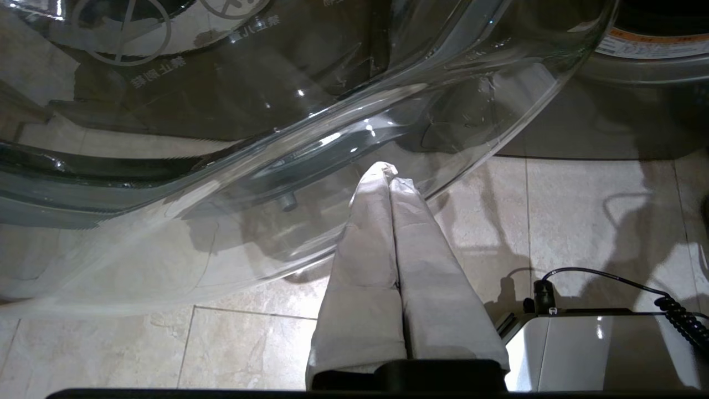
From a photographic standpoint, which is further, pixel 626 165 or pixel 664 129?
pixel 626 165

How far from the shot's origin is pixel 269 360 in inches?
27.12

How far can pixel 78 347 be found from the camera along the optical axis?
702mm

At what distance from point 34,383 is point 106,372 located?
136 millimetres

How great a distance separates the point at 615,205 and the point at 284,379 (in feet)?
2.526

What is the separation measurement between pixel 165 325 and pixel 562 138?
87.5 cm

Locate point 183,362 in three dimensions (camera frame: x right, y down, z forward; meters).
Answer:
(-0.330, 0.304, 0.690)

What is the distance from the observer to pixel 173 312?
0.718 m

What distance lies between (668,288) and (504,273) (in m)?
0.321

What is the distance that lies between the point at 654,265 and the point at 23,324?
1.279 metres

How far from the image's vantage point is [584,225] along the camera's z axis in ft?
2.450

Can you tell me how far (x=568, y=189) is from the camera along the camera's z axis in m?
0.771

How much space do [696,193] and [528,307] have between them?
0.467 m

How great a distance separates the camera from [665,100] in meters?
0.560

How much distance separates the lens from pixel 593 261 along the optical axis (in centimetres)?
72.5

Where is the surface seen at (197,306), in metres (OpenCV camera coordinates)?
(-0.314, 0.204, 0.719)

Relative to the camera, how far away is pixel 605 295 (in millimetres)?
705

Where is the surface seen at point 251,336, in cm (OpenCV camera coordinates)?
(-20.0, 25.7, 70.2)

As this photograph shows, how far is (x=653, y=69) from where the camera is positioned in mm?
514
